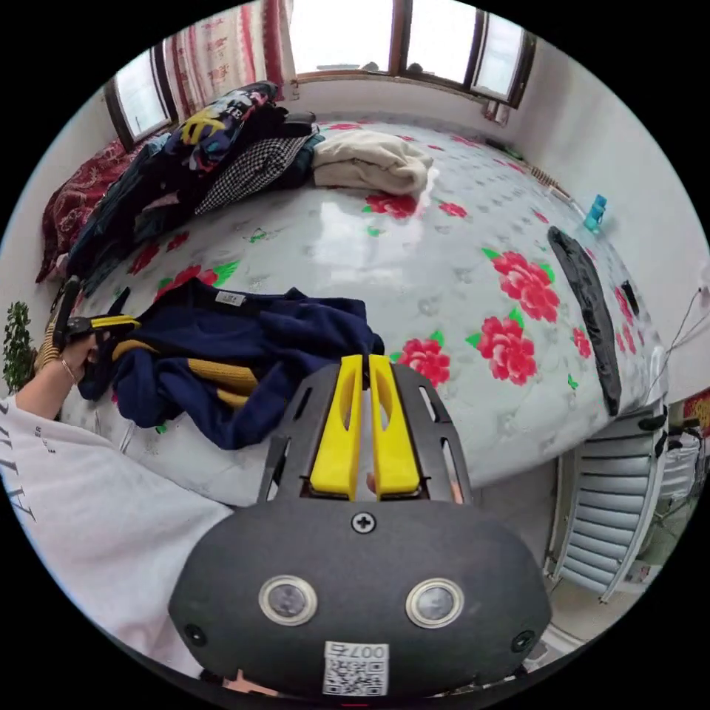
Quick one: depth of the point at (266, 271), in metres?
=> 0.351 metres.
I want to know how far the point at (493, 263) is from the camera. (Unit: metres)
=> 0.377 metres.
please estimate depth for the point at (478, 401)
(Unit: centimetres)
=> 28.1 centimetres.
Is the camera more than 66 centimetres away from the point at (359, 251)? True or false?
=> False.
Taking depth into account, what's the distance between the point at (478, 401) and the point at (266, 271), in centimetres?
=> 43.0 centimetres.
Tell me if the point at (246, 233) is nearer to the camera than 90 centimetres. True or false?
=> True.
